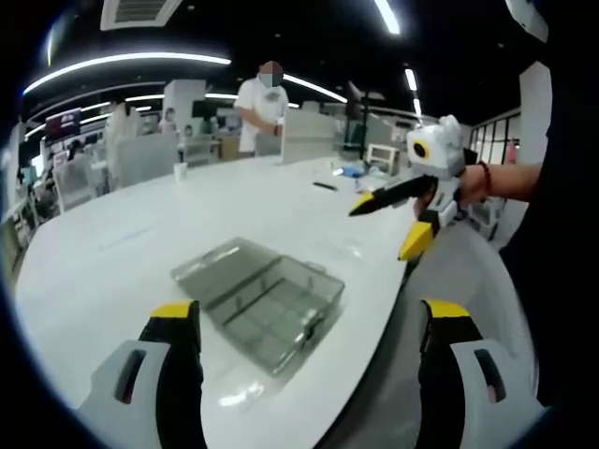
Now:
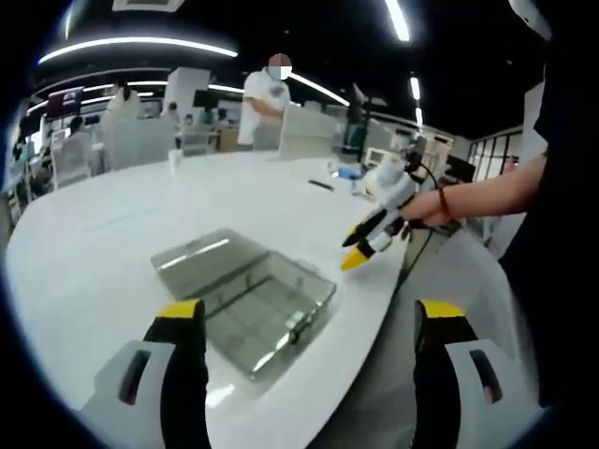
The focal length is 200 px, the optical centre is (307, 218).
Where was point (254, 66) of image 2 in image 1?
[249, 72]
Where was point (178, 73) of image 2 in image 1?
[173, 85]
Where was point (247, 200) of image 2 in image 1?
[255, 207]
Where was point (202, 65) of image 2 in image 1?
[197, 75]
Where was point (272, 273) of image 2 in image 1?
[285, 276]
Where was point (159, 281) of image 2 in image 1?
[179, 290]
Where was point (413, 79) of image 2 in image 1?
[408, 71]
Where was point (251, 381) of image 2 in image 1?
[272, 375]
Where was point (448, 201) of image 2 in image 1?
moved
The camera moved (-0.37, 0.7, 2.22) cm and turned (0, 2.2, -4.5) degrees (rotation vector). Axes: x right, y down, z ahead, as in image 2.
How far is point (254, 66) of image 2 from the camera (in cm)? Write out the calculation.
Match in image 1: (249, 72)
Lens distortion: too large to triangulate
Depth by eye ≈ 385.8 cm
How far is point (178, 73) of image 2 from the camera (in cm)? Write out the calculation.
Match in image 1: (173, 85)
Lens distortion: too large to triangulate
Depth by eye ≈ 312.6 cm
